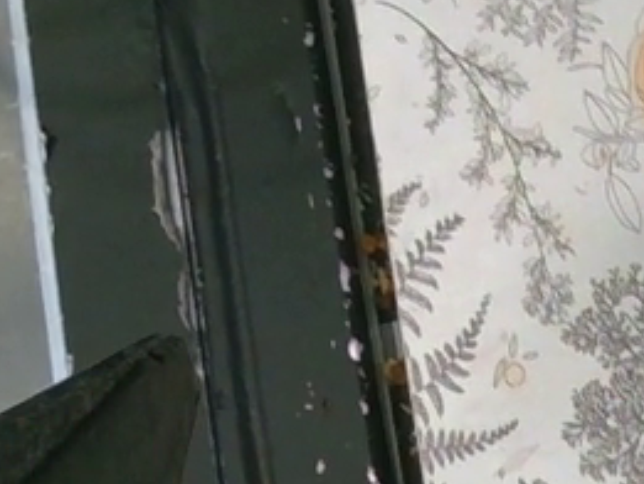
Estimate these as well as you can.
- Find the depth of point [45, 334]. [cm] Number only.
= 43.8
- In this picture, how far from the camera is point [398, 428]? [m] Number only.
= 0.379
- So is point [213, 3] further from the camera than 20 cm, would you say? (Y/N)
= Y.
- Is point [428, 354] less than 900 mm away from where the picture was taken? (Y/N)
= Y.
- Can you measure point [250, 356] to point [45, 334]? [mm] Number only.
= 89
